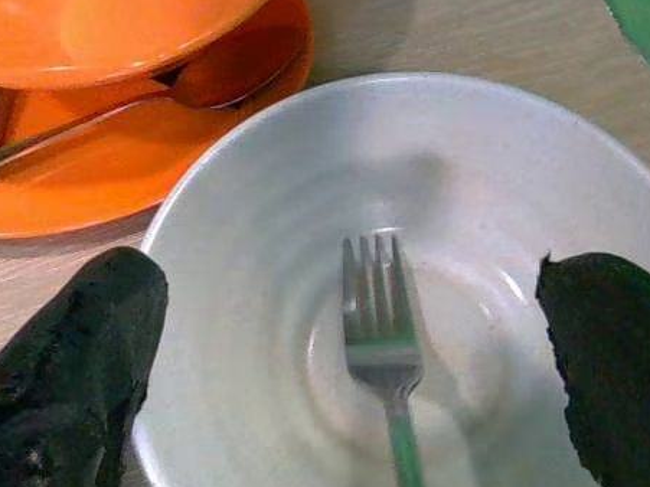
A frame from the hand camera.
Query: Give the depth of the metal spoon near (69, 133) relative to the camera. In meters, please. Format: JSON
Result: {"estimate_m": 0.238}
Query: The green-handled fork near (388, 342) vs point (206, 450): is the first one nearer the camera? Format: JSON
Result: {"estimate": false}
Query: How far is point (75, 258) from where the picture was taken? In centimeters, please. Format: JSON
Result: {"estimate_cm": 22.5}
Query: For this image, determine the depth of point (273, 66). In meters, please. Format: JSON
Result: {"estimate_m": 0.240}
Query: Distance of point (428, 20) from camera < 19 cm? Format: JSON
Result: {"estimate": false}
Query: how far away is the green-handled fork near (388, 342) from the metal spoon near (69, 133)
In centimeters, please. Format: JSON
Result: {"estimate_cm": 15.4}
